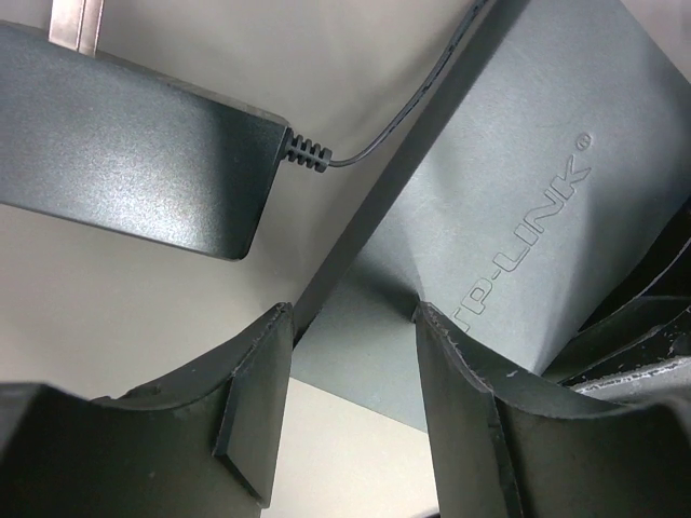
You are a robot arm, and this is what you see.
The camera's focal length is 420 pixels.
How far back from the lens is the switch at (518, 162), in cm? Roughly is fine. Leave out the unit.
14

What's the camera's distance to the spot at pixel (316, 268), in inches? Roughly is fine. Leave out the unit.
6

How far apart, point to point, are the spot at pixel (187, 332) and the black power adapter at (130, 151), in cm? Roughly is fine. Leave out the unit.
8

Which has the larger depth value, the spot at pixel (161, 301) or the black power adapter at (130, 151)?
spot at pixel (161, 301)

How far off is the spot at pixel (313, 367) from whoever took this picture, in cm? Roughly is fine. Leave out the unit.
16

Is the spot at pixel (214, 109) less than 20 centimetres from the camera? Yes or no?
yes

